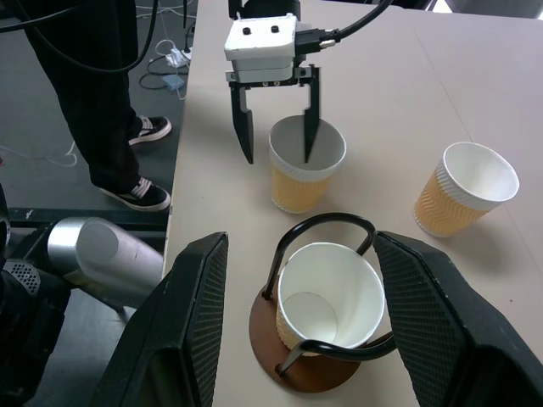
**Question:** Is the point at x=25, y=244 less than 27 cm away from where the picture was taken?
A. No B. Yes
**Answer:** A.

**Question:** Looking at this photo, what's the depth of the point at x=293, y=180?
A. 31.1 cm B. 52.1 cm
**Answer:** A.

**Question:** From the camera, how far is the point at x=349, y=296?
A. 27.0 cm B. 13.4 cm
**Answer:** A.

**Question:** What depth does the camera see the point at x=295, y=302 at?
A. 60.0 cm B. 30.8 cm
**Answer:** B.

